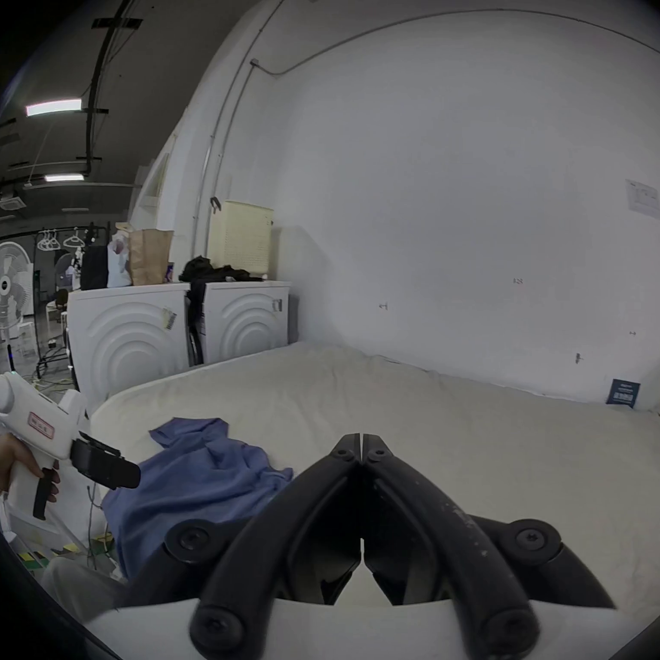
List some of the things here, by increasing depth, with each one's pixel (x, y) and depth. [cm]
1. black cloth: [199, 271], 112.1 cm
2. white washing machine: [238, 319], 114.9 cm

